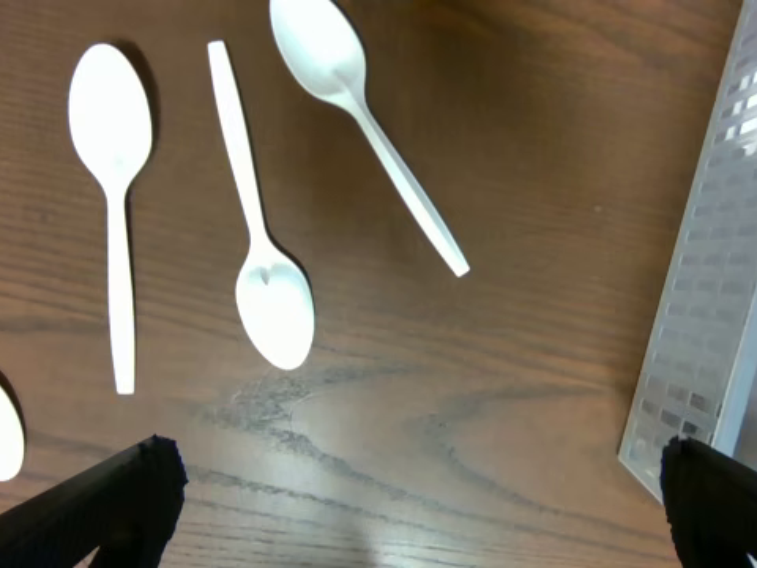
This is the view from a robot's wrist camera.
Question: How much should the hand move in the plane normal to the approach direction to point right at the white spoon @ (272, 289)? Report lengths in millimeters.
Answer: 74 mm left / 45 mm down

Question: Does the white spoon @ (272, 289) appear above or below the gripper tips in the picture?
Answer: above

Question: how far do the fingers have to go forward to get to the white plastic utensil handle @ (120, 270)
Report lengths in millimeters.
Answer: 161 mm

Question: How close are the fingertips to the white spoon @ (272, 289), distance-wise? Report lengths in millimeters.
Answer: 185 mm

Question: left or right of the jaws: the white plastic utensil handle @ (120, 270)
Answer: left

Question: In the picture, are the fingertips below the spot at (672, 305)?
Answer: yes

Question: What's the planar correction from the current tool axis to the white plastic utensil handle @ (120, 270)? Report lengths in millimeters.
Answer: 148 mm left / 33 mm down

